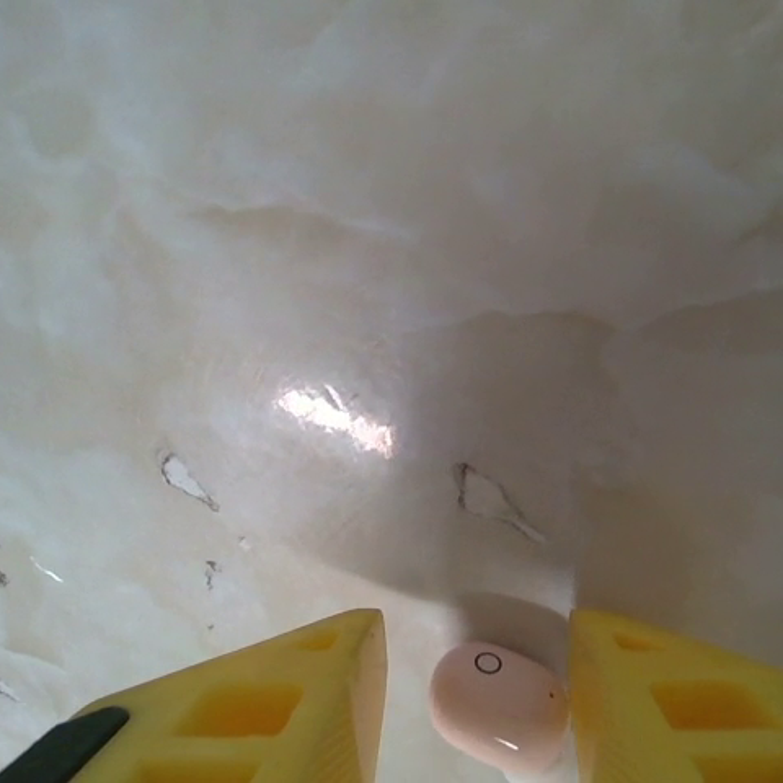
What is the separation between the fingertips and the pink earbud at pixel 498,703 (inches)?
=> The gap is 0.4 inches.
